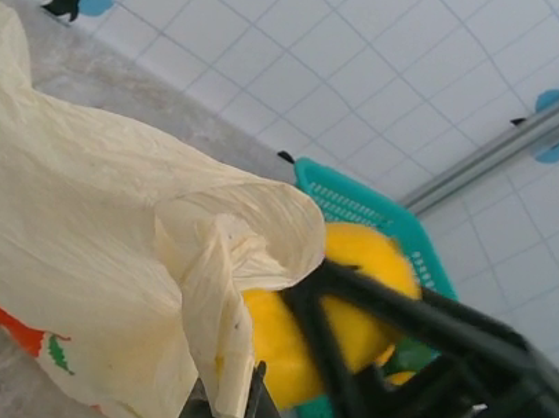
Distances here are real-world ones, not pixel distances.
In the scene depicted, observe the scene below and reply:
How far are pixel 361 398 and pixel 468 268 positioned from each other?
0.727 m

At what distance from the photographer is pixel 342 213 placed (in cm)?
65.7

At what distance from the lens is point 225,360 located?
0.290ft

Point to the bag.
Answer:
(30, 209)

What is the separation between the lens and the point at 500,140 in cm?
86.9

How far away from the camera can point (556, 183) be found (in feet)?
2.677

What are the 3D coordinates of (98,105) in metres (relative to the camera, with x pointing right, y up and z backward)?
(-0.184, 0.106, -0.533)

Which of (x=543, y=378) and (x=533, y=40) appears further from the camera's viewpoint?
(x=533, y=40)

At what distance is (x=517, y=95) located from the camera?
0.817 m

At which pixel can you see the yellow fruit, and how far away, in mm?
(332, 305), 189 mm

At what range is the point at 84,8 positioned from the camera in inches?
23.72

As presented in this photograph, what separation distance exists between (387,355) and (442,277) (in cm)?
50.2

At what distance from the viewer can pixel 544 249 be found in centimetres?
79.1

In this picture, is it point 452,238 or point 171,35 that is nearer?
point 171,35

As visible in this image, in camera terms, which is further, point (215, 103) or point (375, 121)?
point (375, 121)

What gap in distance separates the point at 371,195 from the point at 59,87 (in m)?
0.368

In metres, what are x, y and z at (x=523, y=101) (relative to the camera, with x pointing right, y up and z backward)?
(0.354, 0.158, -0.826)

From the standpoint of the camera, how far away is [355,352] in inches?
7.44

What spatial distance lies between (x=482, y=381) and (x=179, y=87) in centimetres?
61.5
